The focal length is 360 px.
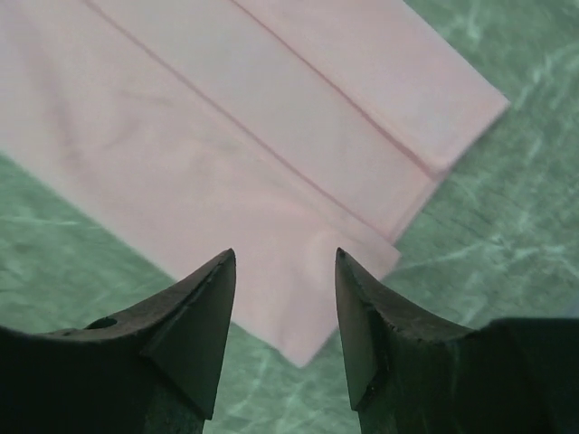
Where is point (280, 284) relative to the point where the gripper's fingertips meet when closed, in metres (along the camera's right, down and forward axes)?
(-0.007, 0.035, 0.125)

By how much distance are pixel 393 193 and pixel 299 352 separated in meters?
0.144

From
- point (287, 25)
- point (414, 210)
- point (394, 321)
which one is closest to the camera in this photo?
point (394, 321)

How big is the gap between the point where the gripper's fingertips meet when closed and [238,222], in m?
0.125

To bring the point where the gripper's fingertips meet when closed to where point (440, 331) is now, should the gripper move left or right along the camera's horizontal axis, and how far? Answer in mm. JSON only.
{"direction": "right", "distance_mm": 33}

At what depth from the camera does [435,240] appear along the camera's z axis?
27.6 cm

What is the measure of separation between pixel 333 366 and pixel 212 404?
0.194 metres

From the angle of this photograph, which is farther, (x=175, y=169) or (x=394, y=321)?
(x=175, y=169)

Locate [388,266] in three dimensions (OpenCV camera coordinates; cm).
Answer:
(7.1, 4.0, 27.7)

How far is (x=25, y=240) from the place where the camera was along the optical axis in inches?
10.42

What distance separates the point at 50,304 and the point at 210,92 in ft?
0.666

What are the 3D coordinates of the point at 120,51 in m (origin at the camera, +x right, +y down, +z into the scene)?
(-0.125, -0.116, 0.250)

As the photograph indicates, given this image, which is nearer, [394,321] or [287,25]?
[394,321]

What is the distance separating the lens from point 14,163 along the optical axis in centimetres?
25.7

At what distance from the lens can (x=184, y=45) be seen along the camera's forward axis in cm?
25.1

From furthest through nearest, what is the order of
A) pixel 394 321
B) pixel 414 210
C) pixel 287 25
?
pixel 414 210 → pixel 287 25 → pixel 394 321

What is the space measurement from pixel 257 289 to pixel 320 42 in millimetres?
189

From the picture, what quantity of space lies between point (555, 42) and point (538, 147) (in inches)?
3.04

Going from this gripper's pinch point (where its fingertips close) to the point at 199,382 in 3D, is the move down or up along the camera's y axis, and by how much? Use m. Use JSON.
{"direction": "down", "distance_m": 0.027}

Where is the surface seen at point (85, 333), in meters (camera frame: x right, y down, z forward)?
(-0.040, 0.022, 0.066)

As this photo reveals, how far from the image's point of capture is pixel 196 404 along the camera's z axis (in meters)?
0.094

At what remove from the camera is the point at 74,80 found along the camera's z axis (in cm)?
25.1

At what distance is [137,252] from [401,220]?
0.202 meters

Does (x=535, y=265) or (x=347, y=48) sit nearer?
(x=347, y=48)

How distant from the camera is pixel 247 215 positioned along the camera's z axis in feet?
0.877

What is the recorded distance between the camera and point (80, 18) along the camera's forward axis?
0.807 ft

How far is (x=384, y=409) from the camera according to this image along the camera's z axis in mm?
67
